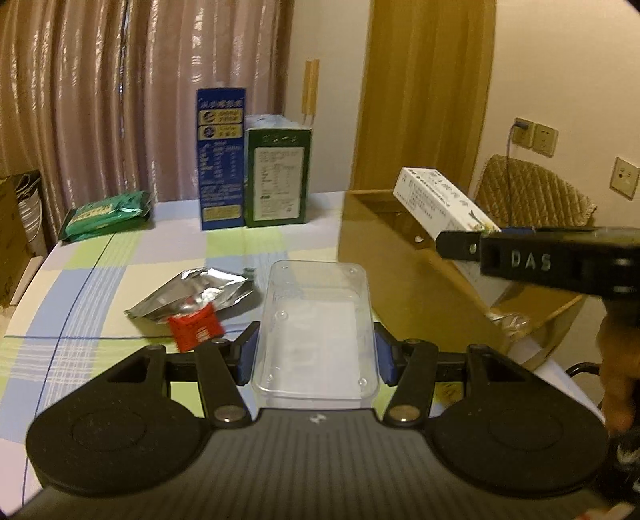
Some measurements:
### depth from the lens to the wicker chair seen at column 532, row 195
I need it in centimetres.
Roughly 70.1 centimetres.

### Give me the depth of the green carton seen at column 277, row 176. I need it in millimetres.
Roughly 557 millimetres.

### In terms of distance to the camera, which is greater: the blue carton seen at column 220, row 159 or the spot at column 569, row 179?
The spot at column 569, row 179.

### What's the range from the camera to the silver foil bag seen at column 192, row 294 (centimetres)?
Roughly 35.6 centimetres.

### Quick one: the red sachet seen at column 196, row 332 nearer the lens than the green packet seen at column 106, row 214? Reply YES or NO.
YES.

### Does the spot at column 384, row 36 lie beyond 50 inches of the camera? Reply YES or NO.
NO.

